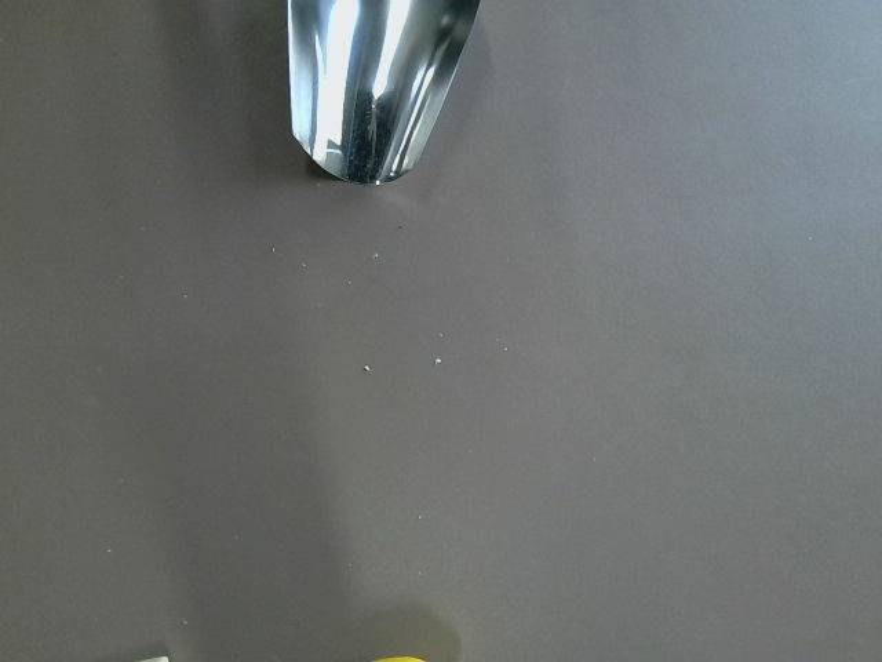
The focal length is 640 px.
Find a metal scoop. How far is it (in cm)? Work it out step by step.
Pixel: (372, 61)
Opposite edges: (291, 92), (447, 92)
Apparent size = 447 - 291 = 156 px
True size ≈ 8.1 cm
Depth = focal length * true size / apparent size = 640 * 8.1 / 156 = 33.2 cm
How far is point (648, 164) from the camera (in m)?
0.362
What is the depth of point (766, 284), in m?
0.364
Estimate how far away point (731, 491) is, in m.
0.364
